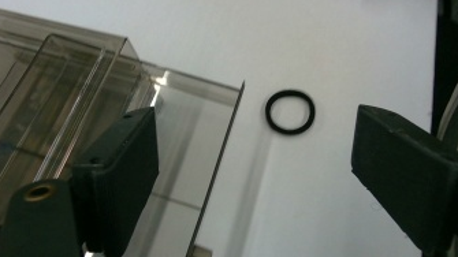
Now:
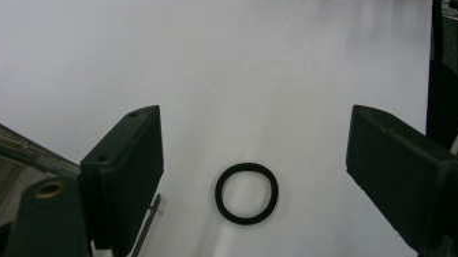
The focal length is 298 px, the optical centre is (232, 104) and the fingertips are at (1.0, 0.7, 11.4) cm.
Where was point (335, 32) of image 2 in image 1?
out of view
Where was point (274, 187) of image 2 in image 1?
[312, 108]
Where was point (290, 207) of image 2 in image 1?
[325, 122]
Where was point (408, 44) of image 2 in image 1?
out of view
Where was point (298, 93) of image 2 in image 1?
[325, 37]
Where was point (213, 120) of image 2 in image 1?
[258, 60]
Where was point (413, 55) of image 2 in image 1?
[422, 4]
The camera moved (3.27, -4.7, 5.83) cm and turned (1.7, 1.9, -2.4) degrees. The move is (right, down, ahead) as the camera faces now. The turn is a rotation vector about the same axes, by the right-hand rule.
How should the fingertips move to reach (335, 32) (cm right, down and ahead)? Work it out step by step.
In image 1: out of view, so can't triangulate
Depth by eye ≈ 28.4 cm
Right of the camera = (x - centre x) × depth / focal length = (335 - 232) × 28.4 / 298 = 9.8 cm
Down from the camera = (y - centre y) × depth / focal length = (32 - 104) × 28.4 / 298 = -6.9 cm
Offset = (right, down, depth) - fingertips = (9.8, -6.9, 28.4) - (1.0, 0.7, 11.4) = (8.8, -7.6, 17.0) cm
Between the fingers? no
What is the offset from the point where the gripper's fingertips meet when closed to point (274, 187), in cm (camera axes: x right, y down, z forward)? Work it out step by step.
In image 1: (312, 108)
Lens distortion: small
Without the rotation = (312, 108) rotated by (-1.7, -1.9, 2.4) degrees = (301, 120)
Shift in y = 120 - 187 = -67 px
Pixels from centre = 120 - 104 = 16 px
Depth = (focal length × move down - pixels from centre × move ahead) / shift = (298 × (-4.7) - 16 × 5.83) / (-67) = (-1400.6 - 93.28) / (-67) = -1493.88 / (-67) = 22.3 cm
Right of the camera = (x - centre x) × depth / focal length = (274 - 232) × 22.3 / 298 = 3.1 cm
Down from the camera = (y - centre y) × depth / focal length = (187 - 104) × 22.3 / 298 = 6.2 cm
Offset = (right, down, depth) - fingertips = (3.1, 6.2, 22.3) - (1.0, 0.7, 11.4) = (2.1, 5.5, 10.9) cm
Between the fingers? no
